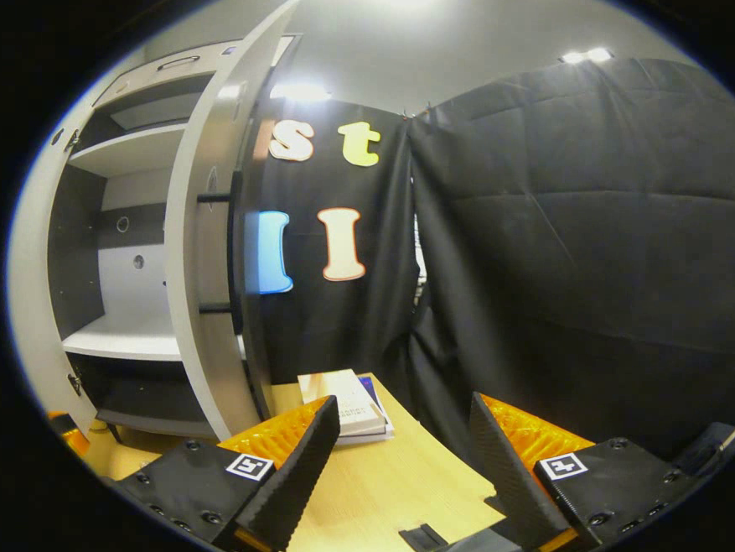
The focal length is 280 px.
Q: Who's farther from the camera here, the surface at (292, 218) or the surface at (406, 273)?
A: the surface at (406, 273)
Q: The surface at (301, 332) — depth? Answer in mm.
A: roughly 952 mm
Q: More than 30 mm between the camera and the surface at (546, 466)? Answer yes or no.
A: yes
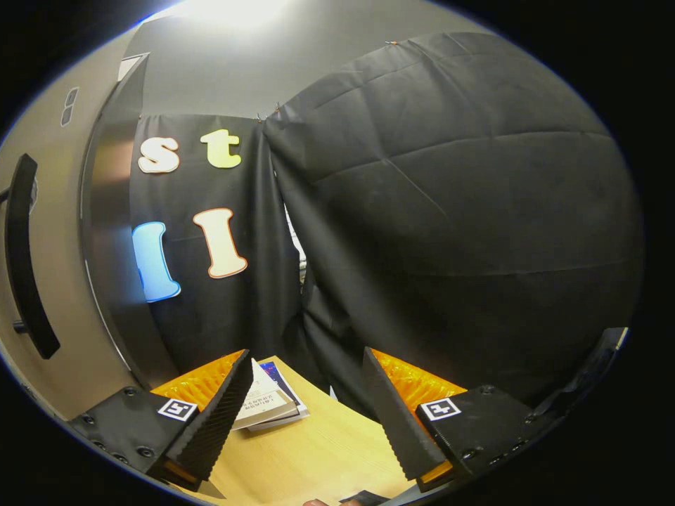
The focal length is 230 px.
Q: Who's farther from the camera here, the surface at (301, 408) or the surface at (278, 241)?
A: the surface at (278, 241)
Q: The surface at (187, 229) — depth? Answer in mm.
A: roughly 708 mm
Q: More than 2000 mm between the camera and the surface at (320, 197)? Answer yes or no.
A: no
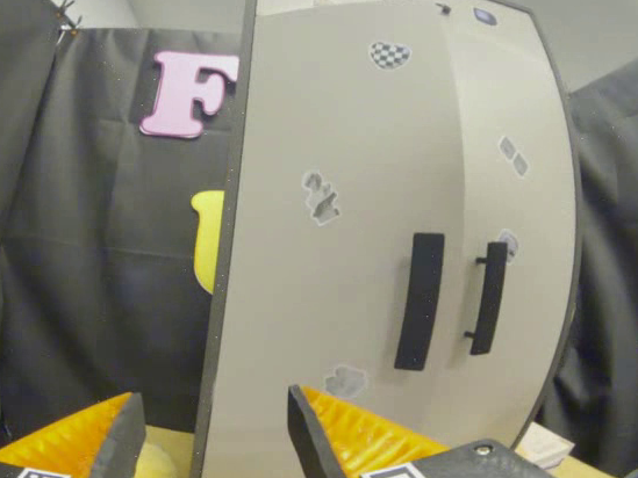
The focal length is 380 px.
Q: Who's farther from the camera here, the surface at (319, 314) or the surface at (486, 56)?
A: the surface at (486, 56)
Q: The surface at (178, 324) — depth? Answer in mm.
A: roughly 835 mm
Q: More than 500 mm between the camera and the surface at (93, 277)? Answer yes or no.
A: yes
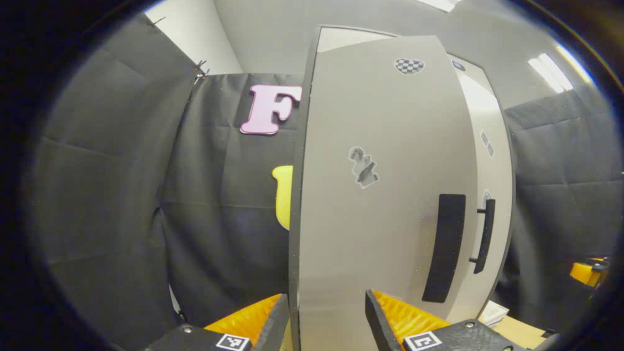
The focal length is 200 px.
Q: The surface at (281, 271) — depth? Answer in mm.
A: roughly 711 mm
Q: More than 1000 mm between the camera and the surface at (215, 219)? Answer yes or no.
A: no
